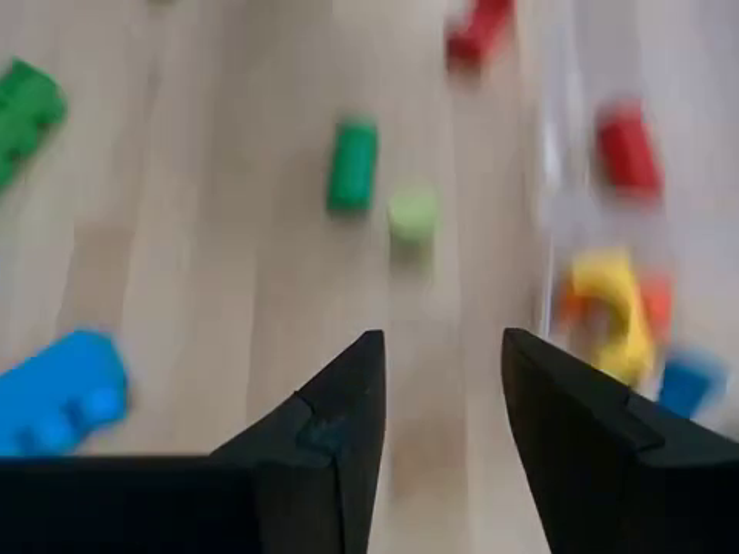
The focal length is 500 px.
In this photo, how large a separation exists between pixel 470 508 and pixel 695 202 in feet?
0.824

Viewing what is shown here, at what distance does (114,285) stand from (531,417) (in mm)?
359

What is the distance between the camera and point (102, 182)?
0.401 meters

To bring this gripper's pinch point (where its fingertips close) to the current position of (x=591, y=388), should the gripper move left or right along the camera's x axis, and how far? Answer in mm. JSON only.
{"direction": "right", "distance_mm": 18}

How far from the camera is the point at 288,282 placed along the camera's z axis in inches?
14.01

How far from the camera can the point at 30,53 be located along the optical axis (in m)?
0.448

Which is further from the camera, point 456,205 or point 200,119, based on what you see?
point 200,119

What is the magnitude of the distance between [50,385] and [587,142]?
1.293 ft

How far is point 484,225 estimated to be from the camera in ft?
1.138

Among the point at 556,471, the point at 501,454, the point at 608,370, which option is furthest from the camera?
the point at 501,454

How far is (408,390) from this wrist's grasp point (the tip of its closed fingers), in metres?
0.222

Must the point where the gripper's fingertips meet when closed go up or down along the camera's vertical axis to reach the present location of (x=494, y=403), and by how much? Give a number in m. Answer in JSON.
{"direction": "down", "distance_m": 0.061}

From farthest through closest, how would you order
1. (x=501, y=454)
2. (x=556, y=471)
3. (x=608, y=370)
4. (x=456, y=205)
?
1. (x=456, y=205)
2. (x=501, y=454)
3. (x=608, y=370)
4. (x=556, y=471)

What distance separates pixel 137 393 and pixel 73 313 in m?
0.081

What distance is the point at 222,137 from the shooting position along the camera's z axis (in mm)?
397

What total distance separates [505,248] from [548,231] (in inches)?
1.26

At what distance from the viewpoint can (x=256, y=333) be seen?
0.349 meters

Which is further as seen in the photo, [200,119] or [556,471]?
[200,119]

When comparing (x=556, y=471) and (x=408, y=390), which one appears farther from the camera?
(x=408, y=390)

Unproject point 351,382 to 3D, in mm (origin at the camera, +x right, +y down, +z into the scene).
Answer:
(-3, 17, 79)

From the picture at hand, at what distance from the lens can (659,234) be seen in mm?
326

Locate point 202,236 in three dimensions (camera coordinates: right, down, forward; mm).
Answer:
(-122, -30, 375)

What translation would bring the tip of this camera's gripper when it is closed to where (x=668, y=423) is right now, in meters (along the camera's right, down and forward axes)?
(0.023, 0.000, -0.045)

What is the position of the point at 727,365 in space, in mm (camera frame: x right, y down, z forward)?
(222, 55, 298)

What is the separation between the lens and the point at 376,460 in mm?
93

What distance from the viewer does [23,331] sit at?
374 millimetres

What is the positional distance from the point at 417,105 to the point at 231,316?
0.682 ft
